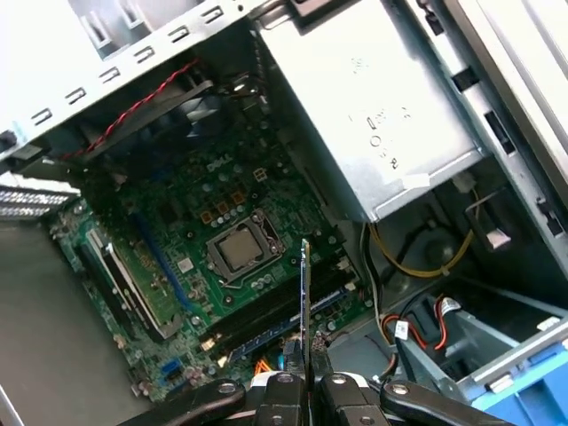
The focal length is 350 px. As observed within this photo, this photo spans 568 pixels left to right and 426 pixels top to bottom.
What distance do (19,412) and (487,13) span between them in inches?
14.70

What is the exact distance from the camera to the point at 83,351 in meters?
0.307

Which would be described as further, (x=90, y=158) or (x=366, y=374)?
(x=366, y=374)

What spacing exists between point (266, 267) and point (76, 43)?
0.305 meters

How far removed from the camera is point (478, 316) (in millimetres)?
267

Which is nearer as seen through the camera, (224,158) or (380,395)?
(380,395)

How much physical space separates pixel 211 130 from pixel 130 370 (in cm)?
24.4

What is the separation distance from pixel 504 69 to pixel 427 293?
22.6 cm

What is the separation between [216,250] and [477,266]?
0.844 feet

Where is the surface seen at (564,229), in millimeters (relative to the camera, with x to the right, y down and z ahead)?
(159, 6, 196)

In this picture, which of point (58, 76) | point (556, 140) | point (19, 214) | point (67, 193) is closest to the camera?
point (556, 140)

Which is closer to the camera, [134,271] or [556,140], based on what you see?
[556,140]

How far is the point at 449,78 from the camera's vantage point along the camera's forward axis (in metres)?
0.199

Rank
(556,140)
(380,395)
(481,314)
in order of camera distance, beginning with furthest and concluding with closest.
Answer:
(481,314)
(556,140)
(380,395)

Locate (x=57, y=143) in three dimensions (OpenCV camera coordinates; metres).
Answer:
(-0.137, -0.045, 0.212)

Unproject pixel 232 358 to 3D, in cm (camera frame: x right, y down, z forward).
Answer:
(-4.7, 13.1, 32.9)

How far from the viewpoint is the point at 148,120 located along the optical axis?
20.5 centimetres

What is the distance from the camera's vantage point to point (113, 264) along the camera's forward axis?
280 mm

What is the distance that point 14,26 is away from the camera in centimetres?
36.3

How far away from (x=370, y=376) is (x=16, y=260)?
34.9 cm

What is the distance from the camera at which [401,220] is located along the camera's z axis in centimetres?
35.9

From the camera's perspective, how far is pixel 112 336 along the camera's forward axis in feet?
1.152

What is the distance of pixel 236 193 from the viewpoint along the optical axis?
34.1cm
